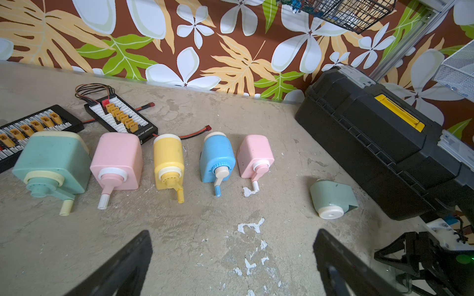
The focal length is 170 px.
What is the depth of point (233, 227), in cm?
31.1
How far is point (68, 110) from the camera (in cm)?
35.4
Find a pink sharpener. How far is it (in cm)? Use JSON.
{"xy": [255, 158], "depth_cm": 32.5}
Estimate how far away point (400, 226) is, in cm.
43.6
